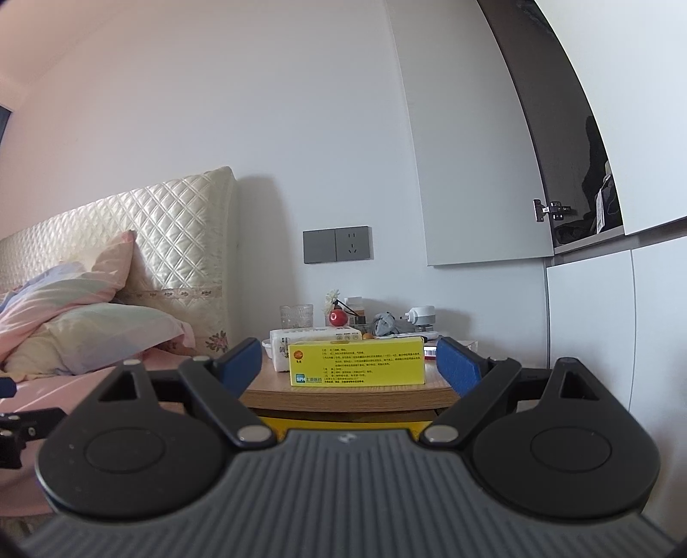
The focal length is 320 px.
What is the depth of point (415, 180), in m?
0.824
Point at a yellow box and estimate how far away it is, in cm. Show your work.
Position in the image: (375, 361)
Edges: (289, 366), (424, 360)
Size in pixels = sqrt((424 - 289)^2 + (366 - 360)^2) = 135 px
Actual size ≈ 16.2 cm
Depth = focal length * actual size / size in pixels = 320 * 16.2 / 135 = 38.4 cm
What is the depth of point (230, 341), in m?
0.759
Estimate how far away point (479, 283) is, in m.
0.777
